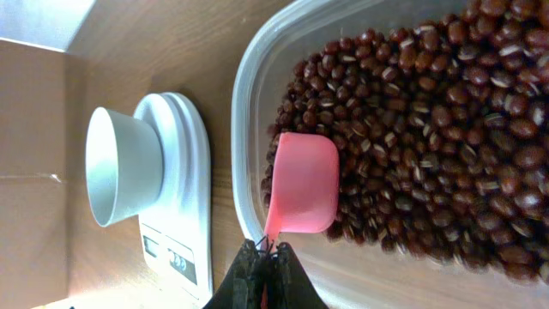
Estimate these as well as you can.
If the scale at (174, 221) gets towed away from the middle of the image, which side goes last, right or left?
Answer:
right
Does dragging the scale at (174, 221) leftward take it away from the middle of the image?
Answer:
yes
